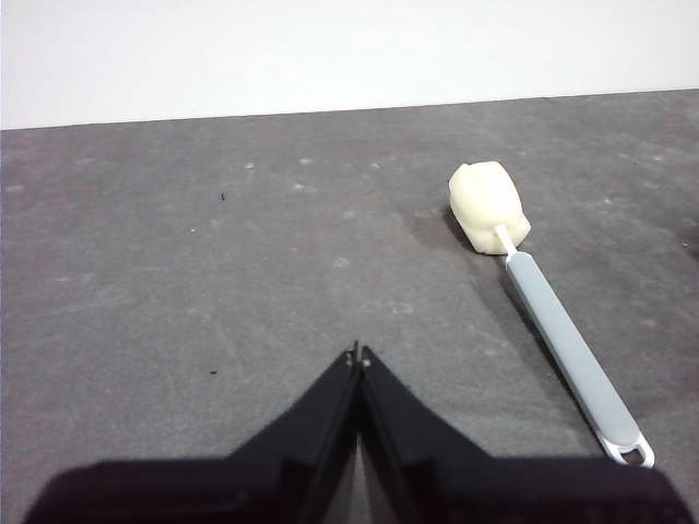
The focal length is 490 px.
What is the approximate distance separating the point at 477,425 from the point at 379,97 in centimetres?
60.3

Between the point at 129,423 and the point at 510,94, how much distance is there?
2.438 feet

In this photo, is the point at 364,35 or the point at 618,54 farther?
the point at 618,54

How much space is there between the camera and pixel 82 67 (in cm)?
65.2

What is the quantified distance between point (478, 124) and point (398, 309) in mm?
443

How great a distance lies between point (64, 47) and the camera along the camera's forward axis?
2.084 ft

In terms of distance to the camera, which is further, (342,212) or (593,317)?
(342,212)

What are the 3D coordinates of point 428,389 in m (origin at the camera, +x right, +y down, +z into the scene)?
(0.040, 0.072, 0.281)

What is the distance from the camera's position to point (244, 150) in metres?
0.607

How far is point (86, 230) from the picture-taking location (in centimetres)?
43.6

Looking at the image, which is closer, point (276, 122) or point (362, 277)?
point (362, 277)

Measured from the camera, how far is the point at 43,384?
0.283 metres

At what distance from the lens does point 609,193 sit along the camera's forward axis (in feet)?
1.666

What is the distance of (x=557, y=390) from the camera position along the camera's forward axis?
28.1cm

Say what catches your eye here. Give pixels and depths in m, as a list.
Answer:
- brush (557,330): 0.296 m

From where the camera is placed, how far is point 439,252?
1.341ft

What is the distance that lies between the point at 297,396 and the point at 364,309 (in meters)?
0.088

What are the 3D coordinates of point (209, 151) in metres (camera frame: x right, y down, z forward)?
(-0.180, -0.136, 0.603)
